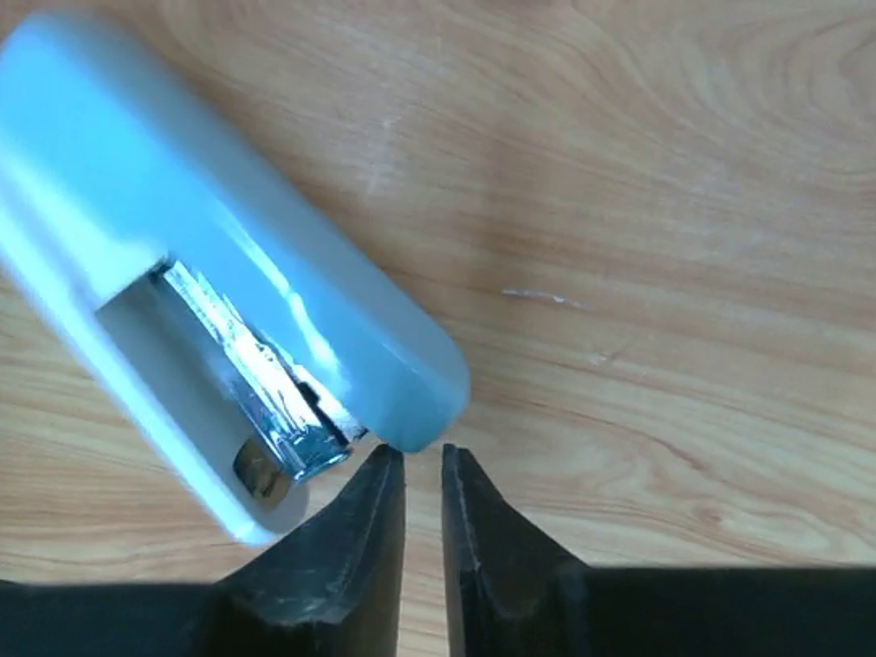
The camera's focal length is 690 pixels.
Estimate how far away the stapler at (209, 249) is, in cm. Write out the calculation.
True size ≈ 5.3 cm
Edge pixels: (90, 369), (283, 176)
Size in pixels = √((283 − 90)² + (369 − 176)²) = 273 px
Distance = focal length × true size ÷ size in pixels = 690 × 5.3 ÷ 273 = 13.4 cm
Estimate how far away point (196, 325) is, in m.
0.141
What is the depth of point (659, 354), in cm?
14.6
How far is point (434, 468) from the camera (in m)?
0.167
